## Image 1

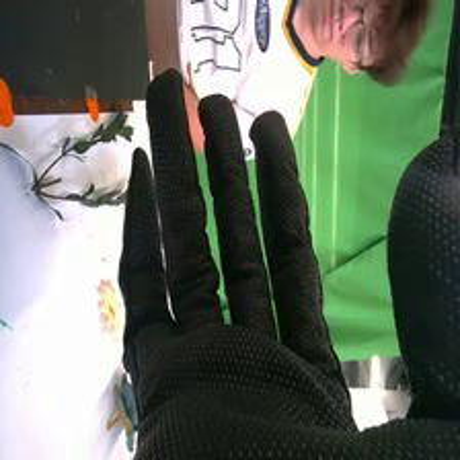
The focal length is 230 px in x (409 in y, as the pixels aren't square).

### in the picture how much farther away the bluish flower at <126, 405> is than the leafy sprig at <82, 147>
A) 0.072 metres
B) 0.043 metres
B

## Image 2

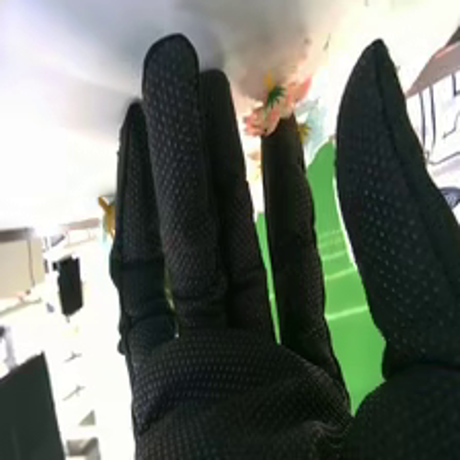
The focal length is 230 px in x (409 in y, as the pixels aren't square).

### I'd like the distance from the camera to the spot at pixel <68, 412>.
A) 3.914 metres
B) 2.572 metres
B

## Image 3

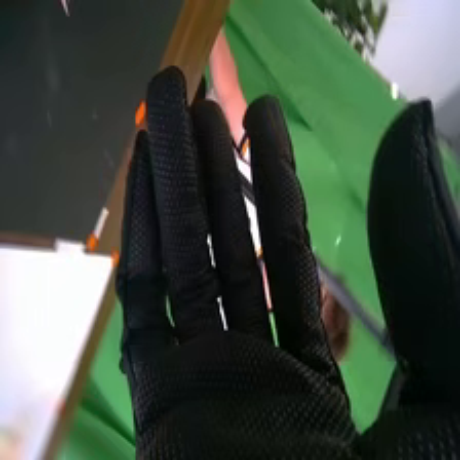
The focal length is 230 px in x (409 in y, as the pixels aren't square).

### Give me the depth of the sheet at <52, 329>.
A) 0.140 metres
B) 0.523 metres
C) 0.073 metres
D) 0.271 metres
D

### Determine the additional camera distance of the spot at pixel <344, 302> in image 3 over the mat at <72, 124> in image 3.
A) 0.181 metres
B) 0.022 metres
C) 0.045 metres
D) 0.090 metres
A

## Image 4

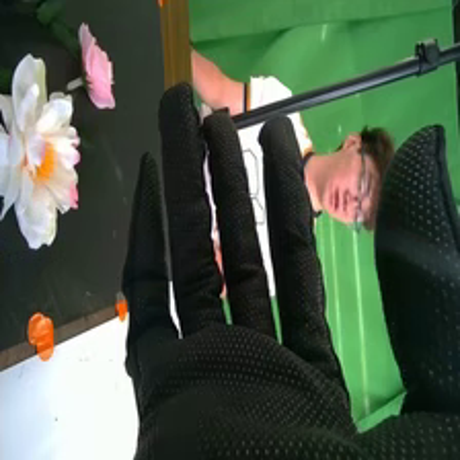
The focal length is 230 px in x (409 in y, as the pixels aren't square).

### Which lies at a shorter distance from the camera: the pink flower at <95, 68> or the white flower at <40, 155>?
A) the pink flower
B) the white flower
B

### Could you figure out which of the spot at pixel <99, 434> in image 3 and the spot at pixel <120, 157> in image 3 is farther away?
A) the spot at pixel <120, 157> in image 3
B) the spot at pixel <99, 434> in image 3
B

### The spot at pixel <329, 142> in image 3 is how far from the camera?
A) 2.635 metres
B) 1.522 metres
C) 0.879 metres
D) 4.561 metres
C

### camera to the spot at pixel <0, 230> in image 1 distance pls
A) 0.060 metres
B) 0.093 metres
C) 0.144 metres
C

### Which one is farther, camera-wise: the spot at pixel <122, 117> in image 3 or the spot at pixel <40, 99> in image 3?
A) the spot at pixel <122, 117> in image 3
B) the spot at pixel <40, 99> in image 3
A

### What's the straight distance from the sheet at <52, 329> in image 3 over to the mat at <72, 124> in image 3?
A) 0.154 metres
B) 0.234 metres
A

